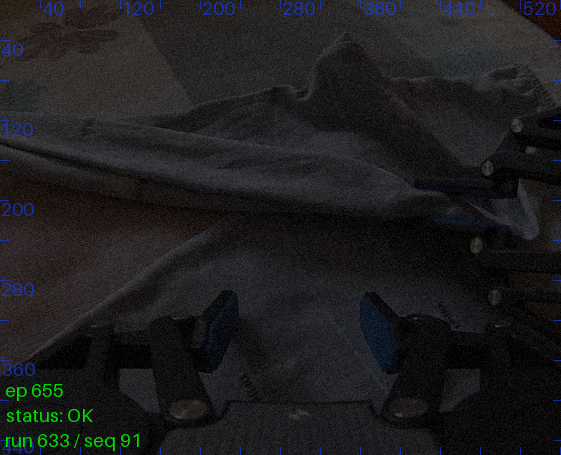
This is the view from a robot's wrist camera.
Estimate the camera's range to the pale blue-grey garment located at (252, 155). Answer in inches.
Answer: 8.2 inches
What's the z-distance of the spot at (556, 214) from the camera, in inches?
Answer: 10.0 inches
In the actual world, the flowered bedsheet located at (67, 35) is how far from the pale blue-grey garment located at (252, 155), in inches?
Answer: 9.2 inches
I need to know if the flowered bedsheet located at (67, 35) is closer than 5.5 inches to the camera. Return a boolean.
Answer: False
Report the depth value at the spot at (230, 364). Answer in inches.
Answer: 6.2 inches
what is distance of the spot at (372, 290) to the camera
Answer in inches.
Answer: 7.5 inches
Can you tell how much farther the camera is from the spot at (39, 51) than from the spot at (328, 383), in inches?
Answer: 3.6 inches
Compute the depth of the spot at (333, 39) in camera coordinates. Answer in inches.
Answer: 12.6 inches
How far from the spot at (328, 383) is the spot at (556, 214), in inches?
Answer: 9.6 inches
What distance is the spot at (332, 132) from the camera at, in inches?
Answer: 9.4 inches
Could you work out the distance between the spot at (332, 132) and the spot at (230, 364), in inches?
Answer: 6.2 inches
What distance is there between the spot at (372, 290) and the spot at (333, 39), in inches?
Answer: 9.8 inches
